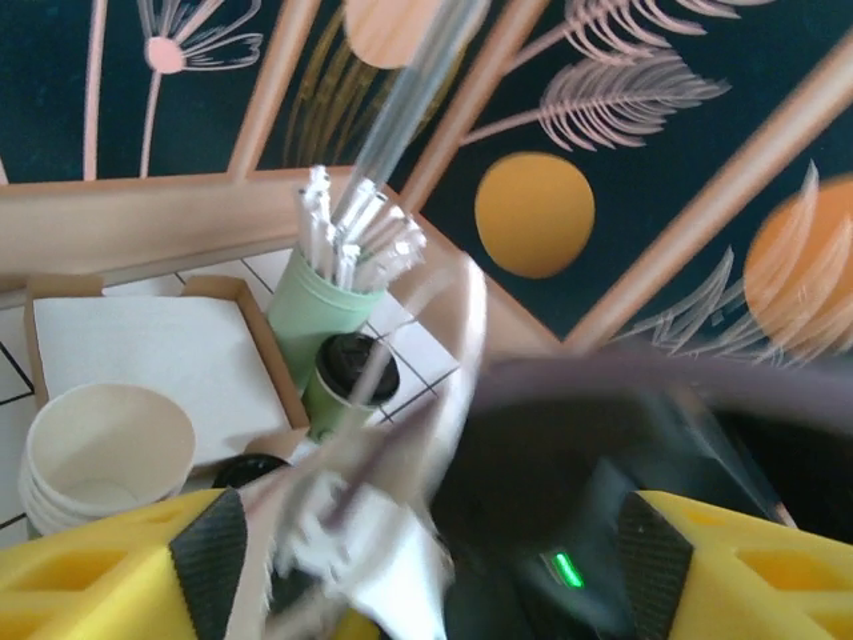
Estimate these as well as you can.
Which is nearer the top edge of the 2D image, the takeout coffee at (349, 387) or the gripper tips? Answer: the takeout coffee at (349, 387)
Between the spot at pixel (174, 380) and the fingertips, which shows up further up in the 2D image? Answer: the spot at pixel (174, 380)
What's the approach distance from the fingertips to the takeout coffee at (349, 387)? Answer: ~13.6 inches
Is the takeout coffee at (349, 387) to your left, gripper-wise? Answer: yes
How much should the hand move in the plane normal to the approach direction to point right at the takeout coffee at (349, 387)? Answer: left: 2.9 inches and down: 7.9 inches
